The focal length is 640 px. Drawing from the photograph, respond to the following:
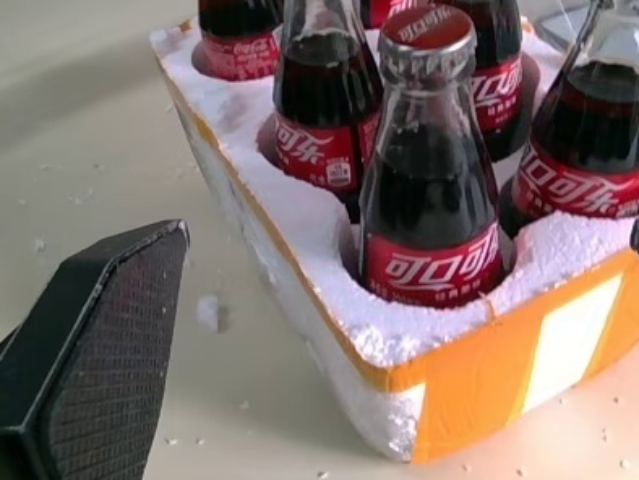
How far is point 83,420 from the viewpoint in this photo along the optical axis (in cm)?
6.4

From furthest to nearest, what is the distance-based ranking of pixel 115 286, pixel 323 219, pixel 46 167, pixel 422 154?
pixel 46 167, pixel 323 219, pixel 422 154, pixel 115 286

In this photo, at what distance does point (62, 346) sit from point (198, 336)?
0.272 m

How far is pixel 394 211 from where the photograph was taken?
0.206 metres

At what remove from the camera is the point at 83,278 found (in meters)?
0.073

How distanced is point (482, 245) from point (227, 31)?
0.584ft

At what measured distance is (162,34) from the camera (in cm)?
35.1

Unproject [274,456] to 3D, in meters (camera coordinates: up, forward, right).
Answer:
(-0.094, 0.285, -0.019)

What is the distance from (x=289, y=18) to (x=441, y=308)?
12.4 cm

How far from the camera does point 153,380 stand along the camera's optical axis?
3.27 inches

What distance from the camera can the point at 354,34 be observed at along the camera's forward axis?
246 mm

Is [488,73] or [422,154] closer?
[422,154]

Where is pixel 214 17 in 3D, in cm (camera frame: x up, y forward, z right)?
(11.1, 31.3, -5.2)

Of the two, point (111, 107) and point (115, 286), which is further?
point (111, 107)

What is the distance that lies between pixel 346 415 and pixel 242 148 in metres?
0.129

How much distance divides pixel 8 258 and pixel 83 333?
354mm

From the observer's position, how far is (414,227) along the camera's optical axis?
0.205 metres

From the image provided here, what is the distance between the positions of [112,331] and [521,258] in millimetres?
178

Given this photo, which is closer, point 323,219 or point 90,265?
point 90,265

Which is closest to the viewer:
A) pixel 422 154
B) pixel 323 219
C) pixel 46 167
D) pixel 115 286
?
pixel 115 286

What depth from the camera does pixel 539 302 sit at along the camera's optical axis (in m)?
0.214

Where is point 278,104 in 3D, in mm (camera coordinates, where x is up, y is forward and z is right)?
(57, 268, -17)

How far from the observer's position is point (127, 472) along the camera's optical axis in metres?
0.074
